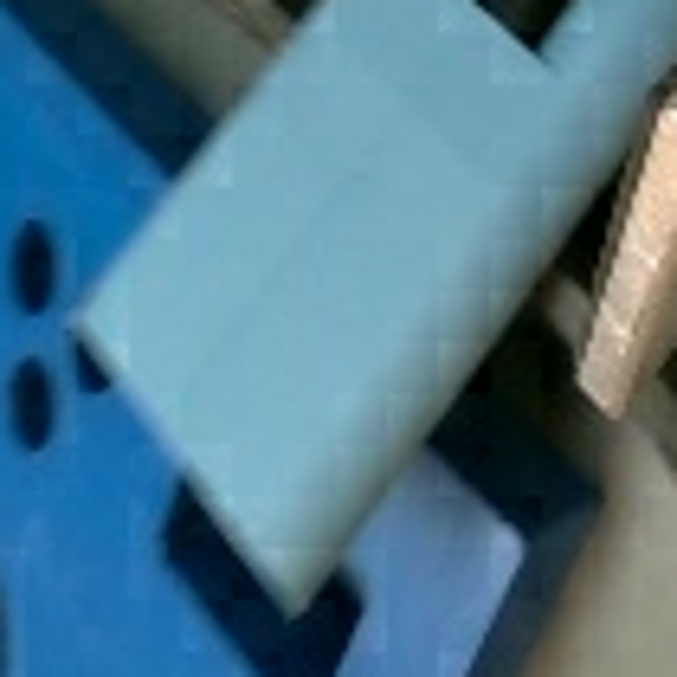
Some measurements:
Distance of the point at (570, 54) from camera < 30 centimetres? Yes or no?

Yes.

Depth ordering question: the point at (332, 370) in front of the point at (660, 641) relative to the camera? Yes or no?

Yes.

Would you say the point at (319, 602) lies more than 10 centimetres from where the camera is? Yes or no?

Yes.

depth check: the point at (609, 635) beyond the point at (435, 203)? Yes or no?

Yes.

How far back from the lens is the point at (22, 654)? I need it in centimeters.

26.4 centimetres.

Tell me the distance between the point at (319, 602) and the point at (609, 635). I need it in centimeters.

7.0 centimetres.

